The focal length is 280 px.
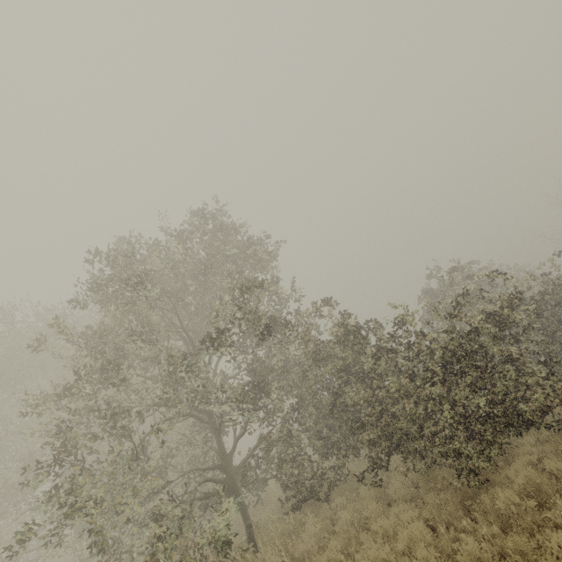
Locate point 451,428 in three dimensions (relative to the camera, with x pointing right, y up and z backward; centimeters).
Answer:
(417, -359, -686)

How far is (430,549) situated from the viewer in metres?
5.07

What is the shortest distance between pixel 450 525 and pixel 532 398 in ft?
10.9

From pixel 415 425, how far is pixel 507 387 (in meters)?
3.05

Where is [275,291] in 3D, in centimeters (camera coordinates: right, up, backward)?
(-24, -46, -1173)

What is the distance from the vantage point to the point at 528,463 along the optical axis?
636cm

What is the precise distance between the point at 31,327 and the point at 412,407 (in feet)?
81.0

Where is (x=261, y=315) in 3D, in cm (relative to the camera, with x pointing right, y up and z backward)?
(-55, -97, -785)

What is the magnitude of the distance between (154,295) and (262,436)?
677 cm

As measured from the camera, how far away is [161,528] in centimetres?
711

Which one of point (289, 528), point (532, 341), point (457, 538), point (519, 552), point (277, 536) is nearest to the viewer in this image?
point (519, 552)

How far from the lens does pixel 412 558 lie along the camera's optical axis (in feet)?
17.2

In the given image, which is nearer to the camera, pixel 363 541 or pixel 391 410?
pixel 363 541

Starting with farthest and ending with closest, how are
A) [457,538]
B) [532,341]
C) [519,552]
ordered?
1. [532,341]
2. [457,538]
3. [519,552]

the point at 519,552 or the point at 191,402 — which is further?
the point at 191,402

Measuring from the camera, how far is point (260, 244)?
12.9m

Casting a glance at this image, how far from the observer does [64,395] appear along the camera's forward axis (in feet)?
26.0

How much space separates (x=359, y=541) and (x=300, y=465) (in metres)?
3.25

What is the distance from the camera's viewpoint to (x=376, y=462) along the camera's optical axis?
8.21 metres

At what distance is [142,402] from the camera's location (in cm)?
918

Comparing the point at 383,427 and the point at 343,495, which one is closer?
the point at 383,427

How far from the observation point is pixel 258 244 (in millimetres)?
12797
